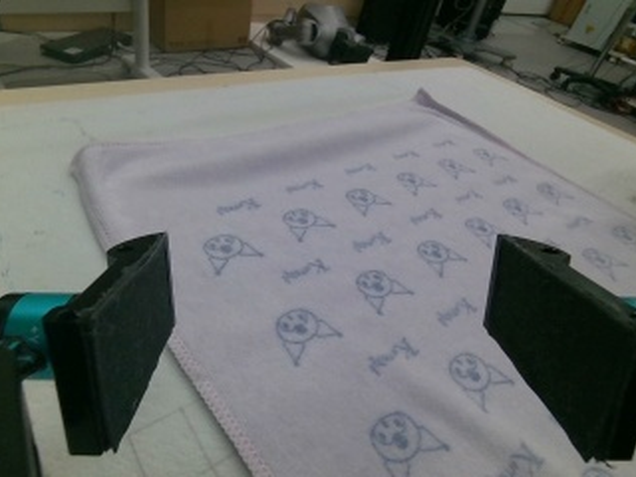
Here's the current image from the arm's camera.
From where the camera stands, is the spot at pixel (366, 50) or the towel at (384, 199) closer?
the towel at (384, 199)
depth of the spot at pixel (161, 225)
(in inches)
9.0 inches
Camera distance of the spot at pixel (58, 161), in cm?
25.2 centimetres
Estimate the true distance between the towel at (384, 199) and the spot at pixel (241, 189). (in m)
0.097 metres
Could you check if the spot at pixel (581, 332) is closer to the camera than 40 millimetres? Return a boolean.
false
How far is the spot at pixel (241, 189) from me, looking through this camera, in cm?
27.1 centimetres
